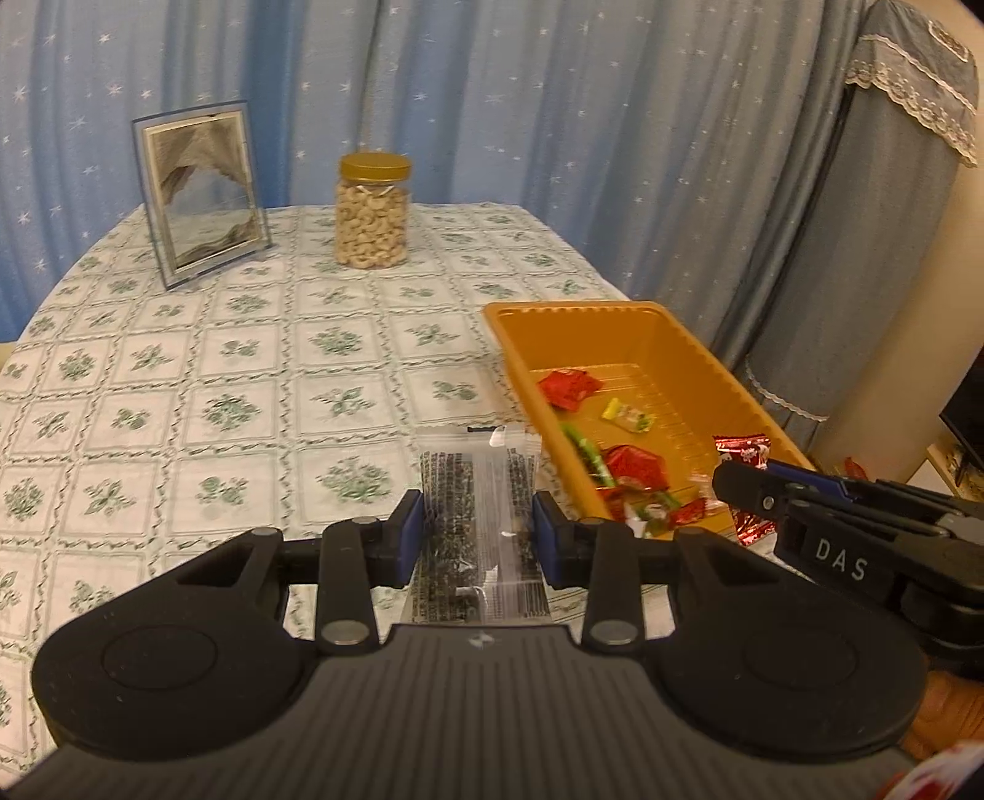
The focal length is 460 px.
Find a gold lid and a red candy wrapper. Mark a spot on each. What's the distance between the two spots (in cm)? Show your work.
Gold lid: pixel (374, 168), depth ≈ 49.9 cm
Red candy wrapper: pixel (565, 390), depth ≈ 40.5 cm
Difference in the image plane ≈ 33.6 cm
Depth difference = 49.9 - 40.5 = 9.4 cm
Straight-line distance = √(difference in the image plane² + depth difference²) = √(33.6² + 9.4²) = 34.9 cm
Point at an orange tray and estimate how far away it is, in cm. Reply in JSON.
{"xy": [650, 362], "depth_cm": 47.5}
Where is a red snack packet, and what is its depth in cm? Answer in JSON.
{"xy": [637, 468], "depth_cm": 33.5}
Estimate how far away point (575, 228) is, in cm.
105.3
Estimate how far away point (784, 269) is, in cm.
113.5
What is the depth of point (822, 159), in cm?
91.1
